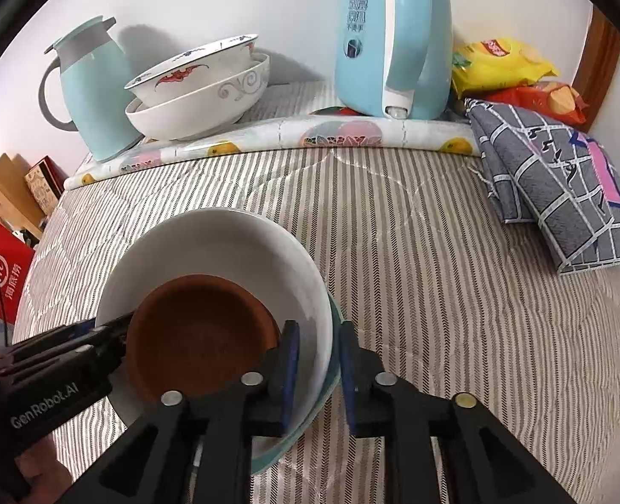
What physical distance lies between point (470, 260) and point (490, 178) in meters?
0.096

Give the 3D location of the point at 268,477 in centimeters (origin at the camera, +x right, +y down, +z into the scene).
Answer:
(-2.8, 14.3, 11.9)

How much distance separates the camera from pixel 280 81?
0.363 m

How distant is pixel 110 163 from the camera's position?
0.272 metres

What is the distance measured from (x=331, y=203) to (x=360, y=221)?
0.030m

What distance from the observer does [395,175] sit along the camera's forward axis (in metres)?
0.231

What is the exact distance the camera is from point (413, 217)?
0.677 ft

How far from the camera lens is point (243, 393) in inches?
2.71

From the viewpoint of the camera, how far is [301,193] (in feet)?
0.749

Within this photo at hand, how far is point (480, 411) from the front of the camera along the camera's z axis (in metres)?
0.055

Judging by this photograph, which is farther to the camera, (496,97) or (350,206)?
(496,97)

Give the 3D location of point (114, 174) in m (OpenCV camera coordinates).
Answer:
(-0.271, -0.110, 0.277)

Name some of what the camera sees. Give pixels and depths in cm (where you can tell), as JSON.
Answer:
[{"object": "striped cloth", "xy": [420, 270], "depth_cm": 18.1}, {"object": "kettle", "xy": [394, 45], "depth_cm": 15.2}, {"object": "fruit-print mat", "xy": [356, 134], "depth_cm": 23.5}, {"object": "flask", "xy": [92, 92]}, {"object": "checked cloth", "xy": [560, 185]}]

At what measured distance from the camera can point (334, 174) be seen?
23.7 cm

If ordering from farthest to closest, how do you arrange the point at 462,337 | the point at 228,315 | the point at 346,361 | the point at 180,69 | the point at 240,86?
1. the point at 240,86
2. the point at 180,69
3. the point at 462,337
4. the point at 228,315
5. the point at 346,361

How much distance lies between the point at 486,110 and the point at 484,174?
68 millimetres

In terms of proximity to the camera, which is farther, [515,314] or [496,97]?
[496,97]

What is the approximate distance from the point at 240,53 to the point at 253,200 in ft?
0.573
